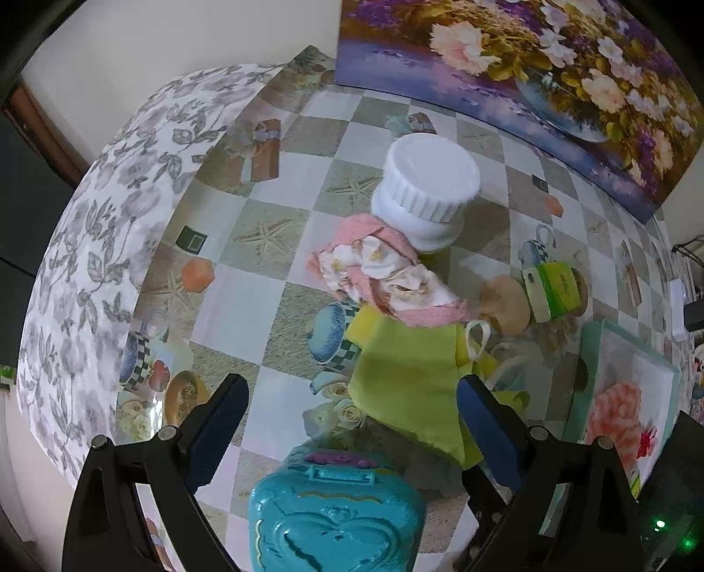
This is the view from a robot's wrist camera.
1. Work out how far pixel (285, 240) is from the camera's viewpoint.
Approximately 21.5 cm.
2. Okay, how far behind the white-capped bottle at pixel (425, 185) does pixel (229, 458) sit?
Approximately 5.4 cm.
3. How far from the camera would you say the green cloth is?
Approximately 15.1 cm.
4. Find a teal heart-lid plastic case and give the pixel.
(335, 524)
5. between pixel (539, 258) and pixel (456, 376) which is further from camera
Pixel (539, 258).
